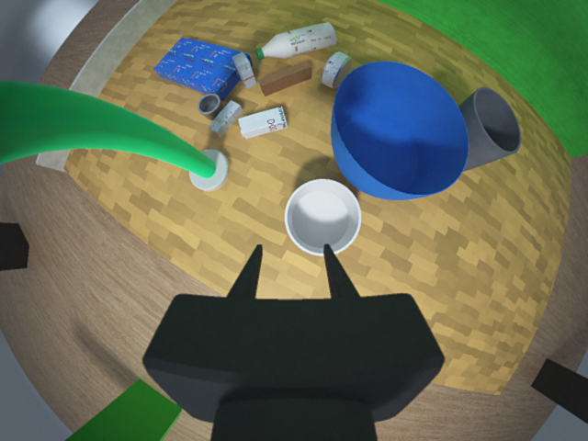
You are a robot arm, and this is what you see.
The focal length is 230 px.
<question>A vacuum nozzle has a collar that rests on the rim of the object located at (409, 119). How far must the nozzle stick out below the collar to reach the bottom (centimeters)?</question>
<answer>15.3</answer>
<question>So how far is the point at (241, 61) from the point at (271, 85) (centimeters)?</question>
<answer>8.8</answer>
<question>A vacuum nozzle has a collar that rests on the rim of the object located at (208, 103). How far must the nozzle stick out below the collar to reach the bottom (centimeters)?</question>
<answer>3.3</answer>
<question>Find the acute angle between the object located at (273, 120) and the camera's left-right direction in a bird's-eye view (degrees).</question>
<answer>14</answer>
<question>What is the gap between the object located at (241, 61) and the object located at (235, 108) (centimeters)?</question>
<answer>5.3</answer>
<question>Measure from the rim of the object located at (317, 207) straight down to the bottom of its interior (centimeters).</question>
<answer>6.8</answer>
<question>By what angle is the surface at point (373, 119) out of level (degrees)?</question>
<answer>0</answer>
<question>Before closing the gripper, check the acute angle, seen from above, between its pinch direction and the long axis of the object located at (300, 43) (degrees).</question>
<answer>22</answer>
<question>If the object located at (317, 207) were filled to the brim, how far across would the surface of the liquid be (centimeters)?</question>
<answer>12.2</answer>
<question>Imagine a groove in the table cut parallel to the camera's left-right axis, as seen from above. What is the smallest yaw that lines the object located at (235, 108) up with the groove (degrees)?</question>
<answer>53</answer>
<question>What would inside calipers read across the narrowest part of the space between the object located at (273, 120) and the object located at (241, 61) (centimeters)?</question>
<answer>9.5</answer>
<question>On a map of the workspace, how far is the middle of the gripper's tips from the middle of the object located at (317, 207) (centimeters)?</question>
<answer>5.4</answer>
